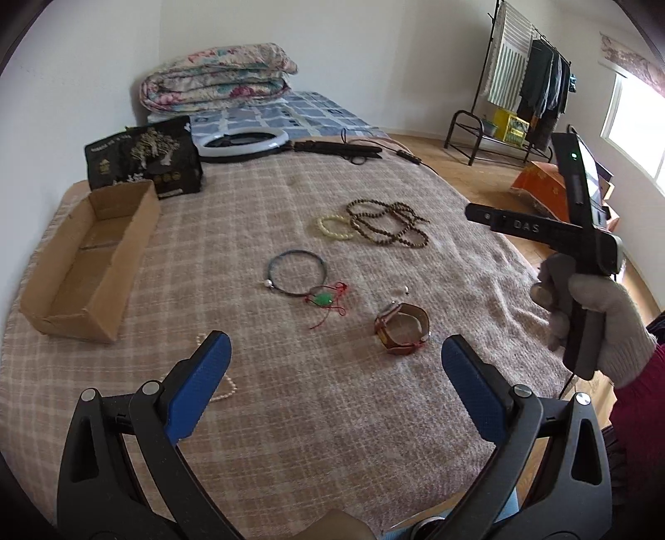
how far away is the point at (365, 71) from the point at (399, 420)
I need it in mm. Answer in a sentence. Measured in 3D, the distance from the point at (399, 420) to the point at (365, 71) is 1948 mm.
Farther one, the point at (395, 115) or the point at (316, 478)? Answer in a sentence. Comparing how far the point at (395, 115) and the point at (316, 478) are from the camera, the farther is the point at (395, 115).
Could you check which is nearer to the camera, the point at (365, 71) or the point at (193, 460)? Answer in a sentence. When the point at (365, 71) and the point at (193, 460) are compared by distance to the camera, the closer is the point at (193, 460).
